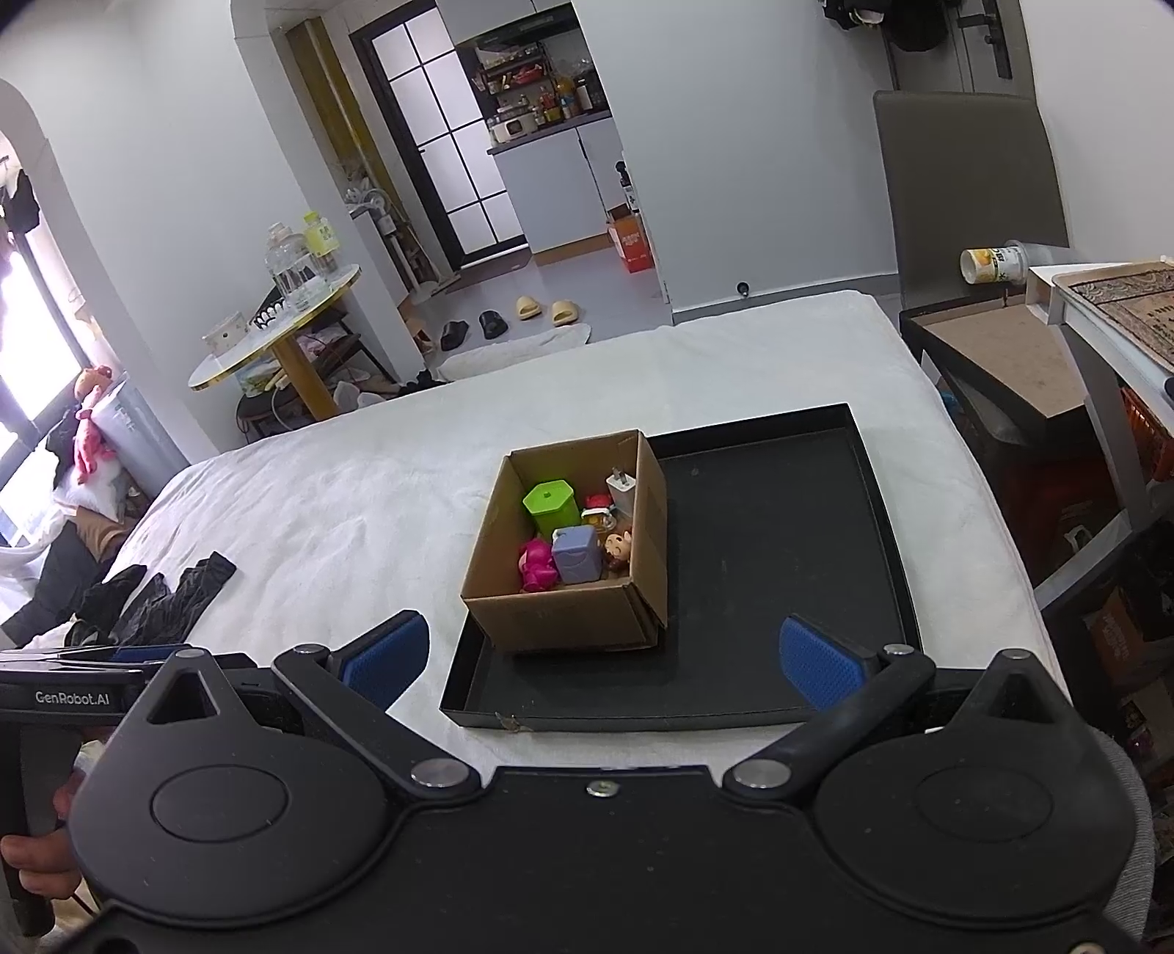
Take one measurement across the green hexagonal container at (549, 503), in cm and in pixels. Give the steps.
True span ~ 4.9 cm
Edges: (531, 518), (574, 497)
Span in the image = sqrt((574 - 531)**2 + (518 - 497)**2) = 48 px
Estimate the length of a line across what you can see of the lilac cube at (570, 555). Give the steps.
True span ~ 4.6 cm
Edges: (553, 558), (602, 551)
Span in the image = sqrt((602 - 553)**2 + (558 - 551)**2) = 49 px
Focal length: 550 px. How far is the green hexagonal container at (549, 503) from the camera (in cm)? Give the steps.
Distance = focal length * true span / span in the image = 550 * 4.9 / 48 = 56.1 cm
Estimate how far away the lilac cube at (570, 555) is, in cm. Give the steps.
Distance = focal length * true span / span in the image = 550 * 4.6 / 49 = 51.6 cm
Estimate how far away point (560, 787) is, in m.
0.055
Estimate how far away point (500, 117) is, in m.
2.410
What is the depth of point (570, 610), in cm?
42.3
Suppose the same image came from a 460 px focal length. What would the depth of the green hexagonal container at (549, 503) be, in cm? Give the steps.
Distance = focal length * true span / span in the image = 460 * 4.9 / 48 = 47.0 cm
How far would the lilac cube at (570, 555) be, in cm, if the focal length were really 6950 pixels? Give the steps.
Distance = focal length * true span / span in the image = 6950 * 4.6 / 49 = 652.4 cm
